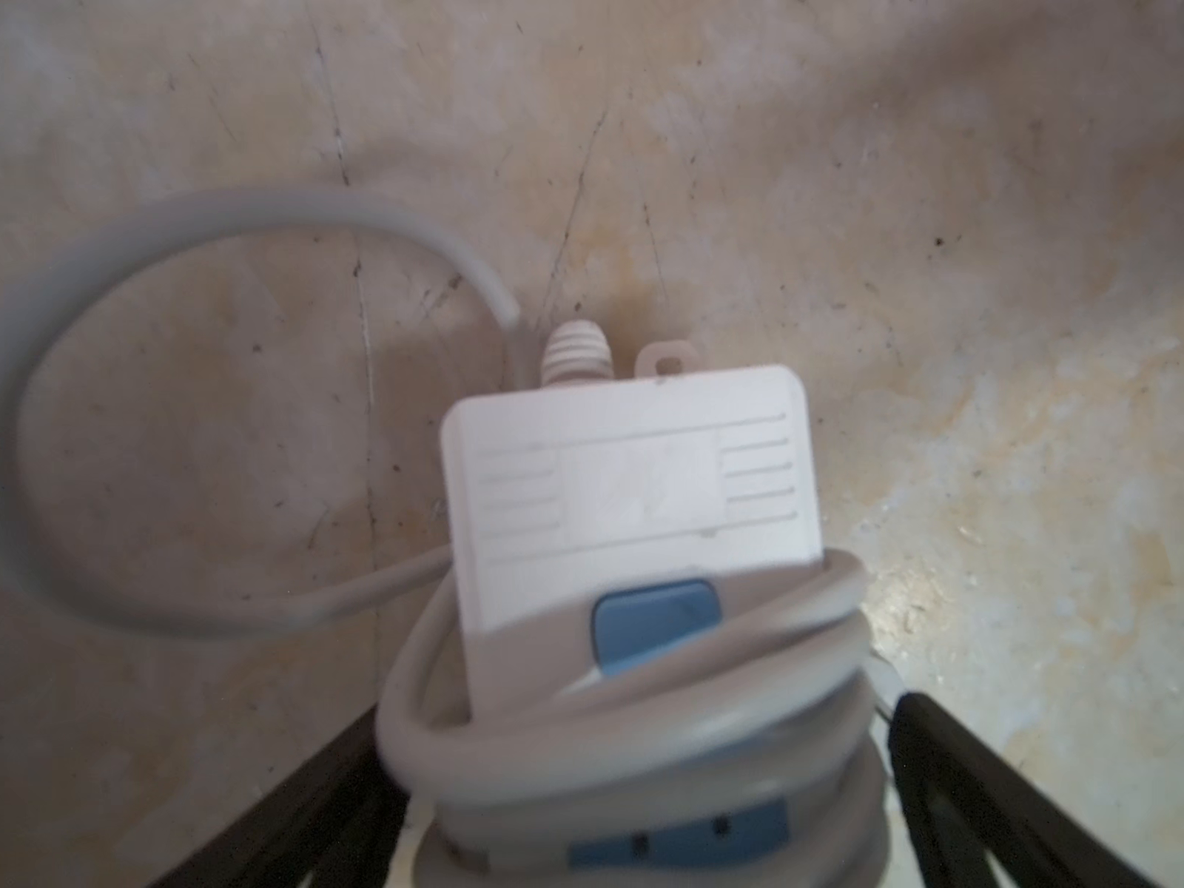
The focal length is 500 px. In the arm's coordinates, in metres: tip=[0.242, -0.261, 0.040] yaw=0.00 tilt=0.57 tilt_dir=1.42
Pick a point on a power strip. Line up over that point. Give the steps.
Power strip: pixel (627, 475)
Going straight down, the gripper lands at: (640, 662)
Gap right in the image ≈ -0.006 m
Gap up in the image ≈ 0.043 m
Image right, in the arm's axes = (cos(yaw), sin(yaw)) = (cos(0.00), sin(0.00)) = (1.000, 0.000)
Image up, in the arm's axes = (-sin(yaw), cos(yaw)) = (0.000, 1.000)
Move = gap right * image right + gap up * image up = -0.006 * (1.000, 0.000) + 0.043 * (0.000, 1.000) = (-0.006, 0.043) m
Target = tip + move = (0.242, -0.261) + (-0.006, 0.043) = (0.236, -0.218) m
Distance to move = sqrt((-0.006)^2 + 0.043^2) = 0.043 m
Lined up before the move (within 0.02 m)? 0.043 >= 0.02, so no
